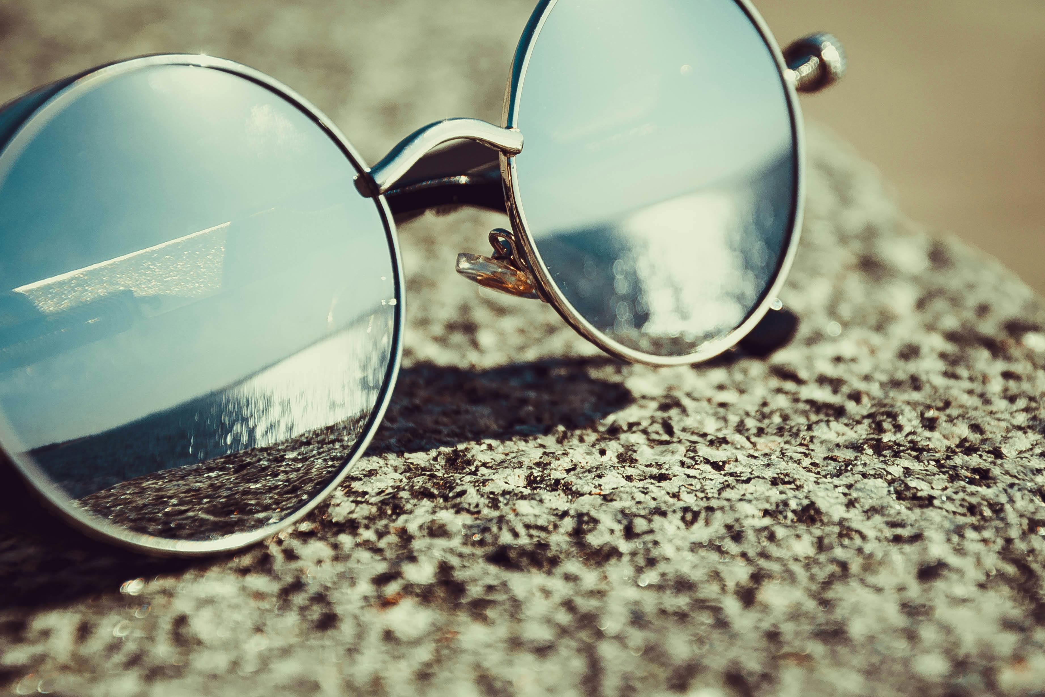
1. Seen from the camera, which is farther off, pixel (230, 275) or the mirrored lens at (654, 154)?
The mirrored lens at (654, 154)
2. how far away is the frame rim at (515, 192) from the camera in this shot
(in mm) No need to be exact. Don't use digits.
One hundred sixteen millimetres
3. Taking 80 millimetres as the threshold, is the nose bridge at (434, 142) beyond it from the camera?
Yes
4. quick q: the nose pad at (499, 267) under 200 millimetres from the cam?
Yes
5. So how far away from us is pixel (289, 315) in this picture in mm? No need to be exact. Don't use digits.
One hundred seven millimetres
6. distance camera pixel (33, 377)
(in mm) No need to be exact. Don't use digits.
Ninety-two millimetres
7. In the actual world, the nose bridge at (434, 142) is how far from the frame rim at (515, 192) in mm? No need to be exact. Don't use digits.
Eleven millimetres
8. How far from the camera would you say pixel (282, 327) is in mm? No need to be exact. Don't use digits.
One hundred six millimetres
